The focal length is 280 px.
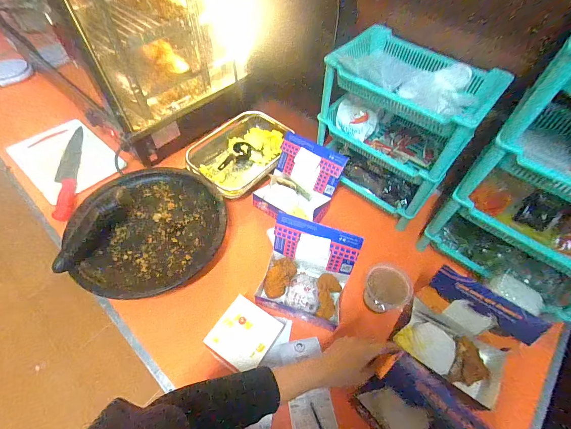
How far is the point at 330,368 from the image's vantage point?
537mm

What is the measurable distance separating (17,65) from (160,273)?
3.512 feet

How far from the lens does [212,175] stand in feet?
2.666

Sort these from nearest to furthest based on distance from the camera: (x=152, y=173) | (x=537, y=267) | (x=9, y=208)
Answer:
1. (x=537, y=267)
2. (x=152, y=173)
3. (x=9, y=208)

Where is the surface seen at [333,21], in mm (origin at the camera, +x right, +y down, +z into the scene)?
(136, -549, 810)

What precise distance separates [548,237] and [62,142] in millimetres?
1253

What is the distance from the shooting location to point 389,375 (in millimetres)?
432

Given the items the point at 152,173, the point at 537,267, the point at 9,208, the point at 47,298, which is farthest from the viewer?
the point at 9,208

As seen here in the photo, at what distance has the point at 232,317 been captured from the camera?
1.812 ft

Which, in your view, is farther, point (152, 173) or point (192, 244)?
point (152, 173)

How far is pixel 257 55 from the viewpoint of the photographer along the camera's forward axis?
3.058 ft

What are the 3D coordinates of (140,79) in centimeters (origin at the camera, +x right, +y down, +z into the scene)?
(-35.1, -32.5, 68.6)

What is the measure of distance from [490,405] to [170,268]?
2.190 feet

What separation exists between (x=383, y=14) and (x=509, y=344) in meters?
0.799

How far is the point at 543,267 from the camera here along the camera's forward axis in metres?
0.567

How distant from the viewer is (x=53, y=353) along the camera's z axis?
4.371 ft

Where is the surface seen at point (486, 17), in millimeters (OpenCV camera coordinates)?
(394, -386, 558)

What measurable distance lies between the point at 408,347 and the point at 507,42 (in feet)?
1.992

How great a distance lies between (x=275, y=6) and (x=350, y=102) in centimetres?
43.3

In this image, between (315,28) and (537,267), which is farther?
(315,28)

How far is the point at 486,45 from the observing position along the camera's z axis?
1.831ft

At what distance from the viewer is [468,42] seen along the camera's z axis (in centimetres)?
59.0

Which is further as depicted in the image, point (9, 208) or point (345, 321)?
point (9, 208)
